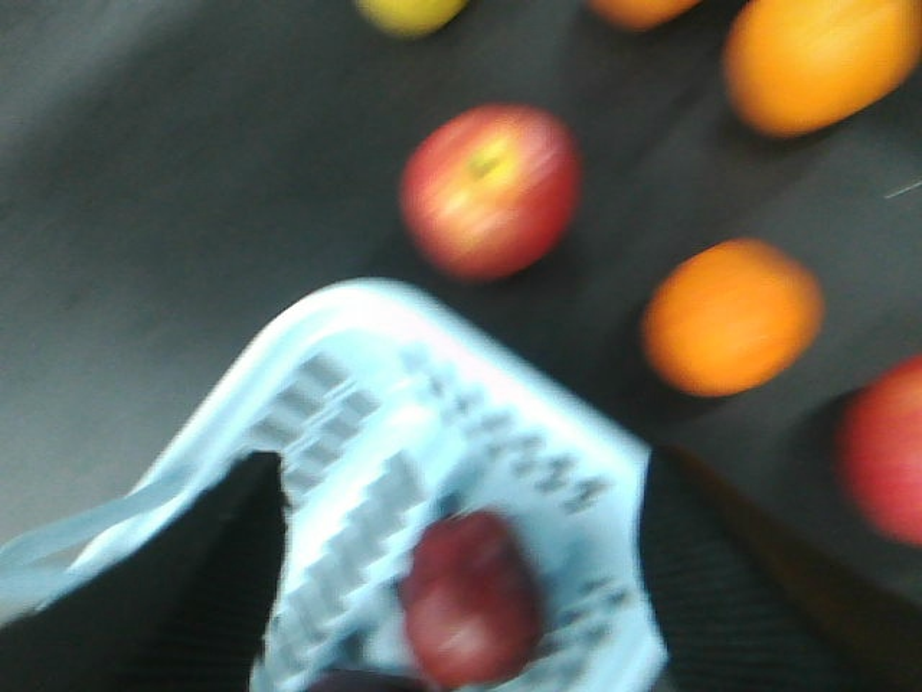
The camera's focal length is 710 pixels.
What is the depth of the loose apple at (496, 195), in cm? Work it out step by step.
Actual span ≈ 9.4 cm
Edges: (453, 118), (534, 261)
Apparent span = sqrt((534 - 453)^2 + (261 - 118)^2) = 164 px
Distance from the camera = focal length * actual span / apparent span = 710 * 9.4 / 164 = 40.7 cm
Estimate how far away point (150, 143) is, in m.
0.536
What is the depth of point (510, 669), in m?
0.329
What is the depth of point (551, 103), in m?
0.508
